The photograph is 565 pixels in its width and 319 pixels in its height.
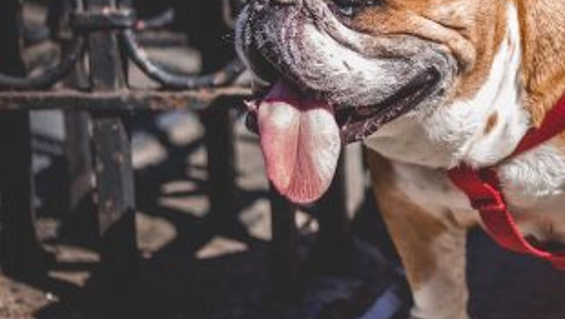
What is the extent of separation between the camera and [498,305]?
466 cm

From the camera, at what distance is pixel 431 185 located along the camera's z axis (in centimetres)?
395

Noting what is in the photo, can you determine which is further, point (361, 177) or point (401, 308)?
point (361, 177)

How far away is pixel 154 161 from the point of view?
5856mm

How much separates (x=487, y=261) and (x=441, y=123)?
1.51 m

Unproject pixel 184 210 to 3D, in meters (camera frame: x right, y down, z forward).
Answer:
(-0.30, 0.16, 5.37)

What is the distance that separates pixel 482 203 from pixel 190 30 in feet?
5.86

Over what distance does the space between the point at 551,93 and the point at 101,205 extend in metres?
1.30

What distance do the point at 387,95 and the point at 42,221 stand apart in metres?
2.04

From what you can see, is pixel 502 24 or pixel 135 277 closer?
pixel 502 24

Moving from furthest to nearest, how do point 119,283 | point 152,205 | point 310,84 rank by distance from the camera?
point 152,205, point 119,283, point 310,84

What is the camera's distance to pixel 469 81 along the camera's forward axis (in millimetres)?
3516

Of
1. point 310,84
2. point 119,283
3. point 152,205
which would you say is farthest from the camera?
point 152,205

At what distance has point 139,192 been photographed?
553 cm

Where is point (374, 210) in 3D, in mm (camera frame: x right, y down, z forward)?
(285, 158, 5381)

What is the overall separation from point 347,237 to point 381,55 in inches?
56.4

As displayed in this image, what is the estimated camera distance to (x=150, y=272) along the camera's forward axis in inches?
190

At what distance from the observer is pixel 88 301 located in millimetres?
4631

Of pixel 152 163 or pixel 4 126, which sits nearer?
pixel 4 126

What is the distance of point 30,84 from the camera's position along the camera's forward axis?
4314 mm

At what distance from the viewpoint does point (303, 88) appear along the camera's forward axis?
3.44m

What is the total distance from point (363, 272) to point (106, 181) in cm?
86

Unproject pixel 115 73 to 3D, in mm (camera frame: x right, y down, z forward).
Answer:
(-410, -211, 4279)
